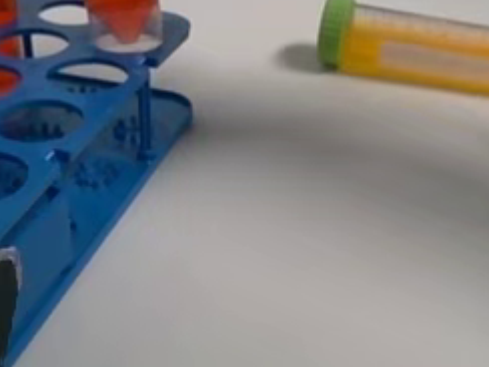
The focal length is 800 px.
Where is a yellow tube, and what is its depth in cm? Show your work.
Position in the image: (443, 49)
Edges: (435, 89), (449, 21)
Size in pixels = sqrt((449 - 435)**2 + (89 - 21)**2) = 69 px
True size ~ 3.4 cm
Depth = focal length * true size / size in pixels = 800 * 3.4 / 69 = 39.4 cm
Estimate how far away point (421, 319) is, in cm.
24.2
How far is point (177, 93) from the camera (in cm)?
34.8
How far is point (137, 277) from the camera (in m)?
0.258
